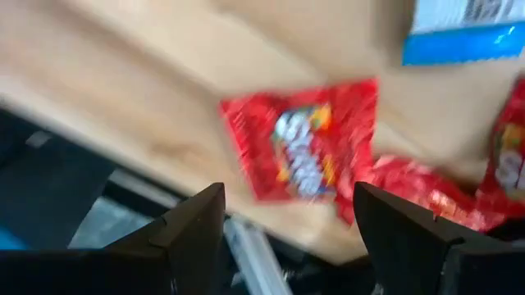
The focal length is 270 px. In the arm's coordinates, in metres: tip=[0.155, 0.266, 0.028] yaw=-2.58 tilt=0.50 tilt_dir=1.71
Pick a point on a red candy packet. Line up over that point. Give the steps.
Red candy packet: at (500, 193)
Where the gripper would land: (304, 137)
Offset right in the picture ≈ 0.094 m
Offset up in the picture ≈ -0.011 m
Picture right, in the arm's axes = (cos(yaw), sin(yaw)) = (cos(-2.58), sin(-2.58)) = (-0.846, -0.533)
Picture up, in the arm's axes = (-sin(yaw), cos(yaw)) = (0.533, -0.846)
Move = offset right × picture right + offset up × picture up = 0.094 × (-0.846, -0.533) + (-0.011) × (0.533, -0.846) = (-0.085, -0.041) m
Target = tip + move = (0.155, 0.266) + (-0.085, -0.041) = (0.070, 0.225) m
Length of the move = √((-0.085)² + (-0.041)²) = 0.094 m
Lined up before the move (within 0.02 m)? 0.094 ≥ 0.02, so no
